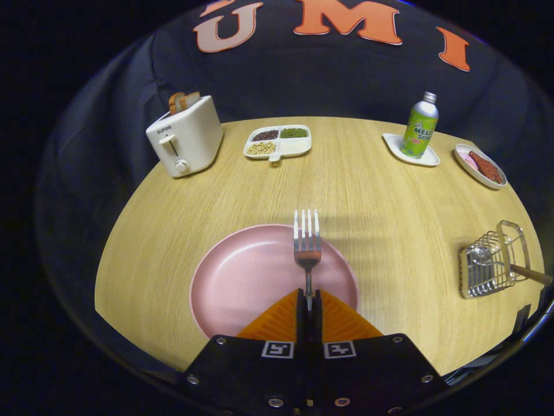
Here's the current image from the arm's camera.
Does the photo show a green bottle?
Yes.

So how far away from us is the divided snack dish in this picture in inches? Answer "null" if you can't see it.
17.3 inches.

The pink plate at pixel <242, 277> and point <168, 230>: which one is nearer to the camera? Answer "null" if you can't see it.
The pink plate at pixel <242, 277>.

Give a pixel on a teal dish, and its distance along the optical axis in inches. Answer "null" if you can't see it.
null

